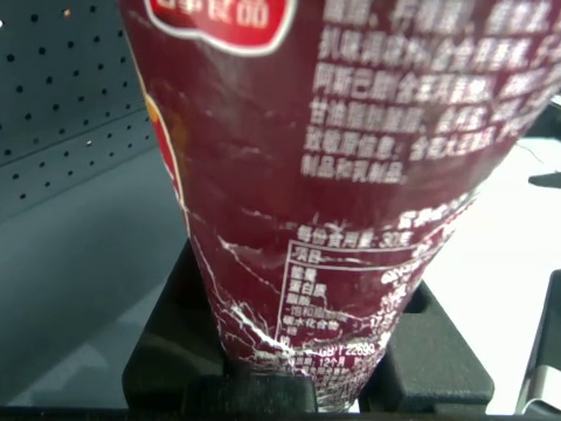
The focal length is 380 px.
Estimate the distance that separates point 66,346 and point 518,104. Use centimetres.
Answer: 30.7
How far away does point 66,346 sit from the point where this was shot (centimetres)?
Answer: 26.6
camera to point 353,60 longer than camera to point 28,179?
Answer: No.
Camera distance of point 518,104 (centimetres)?
Answer: 4.1
